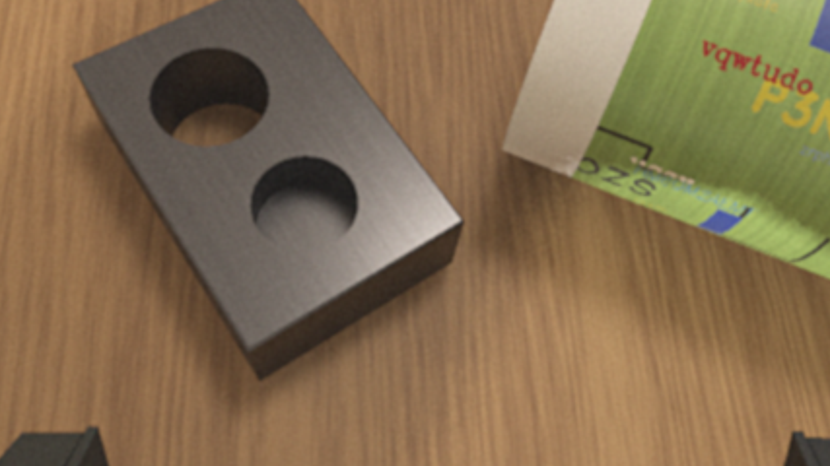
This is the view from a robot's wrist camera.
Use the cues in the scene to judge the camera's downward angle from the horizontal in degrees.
Roughly 66°
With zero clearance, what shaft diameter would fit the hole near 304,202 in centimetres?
Roughly 2 cm
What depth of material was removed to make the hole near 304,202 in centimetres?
Roughly 1 cm
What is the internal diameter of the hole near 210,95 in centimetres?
Roughly 2 cm
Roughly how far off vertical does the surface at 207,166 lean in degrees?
Roughly 90°
